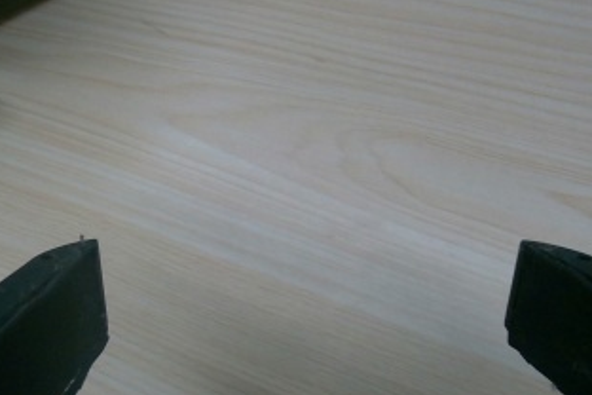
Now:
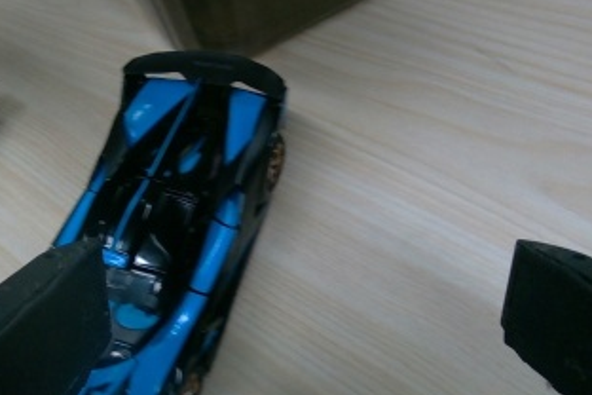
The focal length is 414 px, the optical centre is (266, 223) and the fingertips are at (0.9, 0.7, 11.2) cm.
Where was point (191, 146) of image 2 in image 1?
out of view
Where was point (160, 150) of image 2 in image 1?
out of view
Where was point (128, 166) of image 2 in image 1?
out of view
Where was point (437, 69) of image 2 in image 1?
[107, 40]
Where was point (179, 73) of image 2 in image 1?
out of view
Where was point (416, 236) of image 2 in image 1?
[62, 173]
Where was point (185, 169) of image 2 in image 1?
out of view
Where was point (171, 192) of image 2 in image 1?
out of view
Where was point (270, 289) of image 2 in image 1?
out of view
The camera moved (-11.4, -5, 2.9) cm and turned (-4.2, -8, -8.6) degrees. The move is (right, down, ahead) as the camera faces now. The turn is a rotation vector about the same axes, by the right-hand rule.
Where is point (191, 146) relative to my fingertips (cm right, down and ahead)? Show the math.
Same point in image 1: out of view, so can't triangulate
Estimated depth: about 14.7 cm
Right of the camera = (x - centre x) * depth / focal length = (191 - 266) * 14.7 / 414 = -2.7 cm
Down from the camera = (y - centre y) * depth / focal length = (146 - 223) * 14.7 / 414 = -2.7 cm
From the fingertips = (right, down, depth) - fingertips = (-2.7, -2.7, 14.7) - (0.9, 0.7, 11.2) = (-3.6, -3.4, 3.5) cm
Between the fingers? no
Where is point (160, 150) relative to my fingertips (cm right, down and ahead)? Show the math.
Same point in image 1: out of view, so can't triangulate
Estimated depth: about 14.7 cm
Right of the camera = (x - centre x) * depth / focal length = (160 - 266) * 14.7 / 414 = -3.8 cm
Down from the camera = (y - centre y) * depth / focal length = (150 - 223) * 14.7 / 414 = -2.6 cm
From the fingertips = (right, down, depth) - fingertips = (-3.8, -2.6, 14.7) - (0.9, 0.7, 11.2) = (-4.7, -3.3, 3.5) cm
Between the fingers? no
